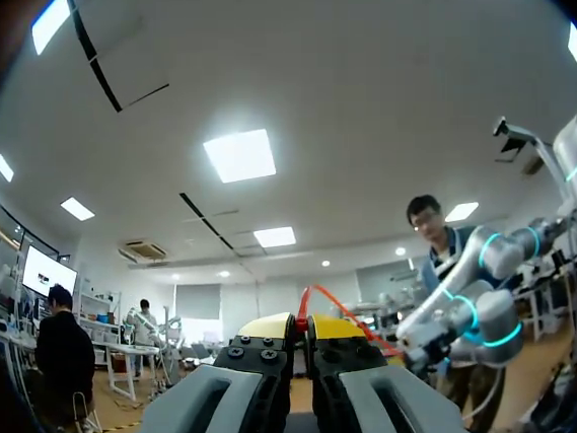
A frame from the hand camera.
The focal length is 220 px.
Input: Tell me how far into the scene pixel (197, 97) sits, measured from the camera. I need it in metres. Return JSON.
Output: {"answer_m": 1.36}
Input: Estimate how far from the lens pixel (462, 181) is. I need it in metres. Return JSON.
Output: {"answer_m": 2.50}
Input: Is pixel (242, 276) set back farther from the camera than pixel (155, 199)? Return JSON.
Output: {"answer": true}
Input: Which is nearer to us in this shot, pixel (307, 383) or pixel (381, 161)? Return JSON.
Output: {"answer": "pixel (381, 161)"}
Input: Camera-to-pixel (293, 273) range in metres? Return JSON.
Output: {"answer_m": 5.11}
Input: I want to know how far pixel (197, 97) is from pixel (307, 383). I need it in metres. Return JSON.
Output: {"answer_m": 4.50}
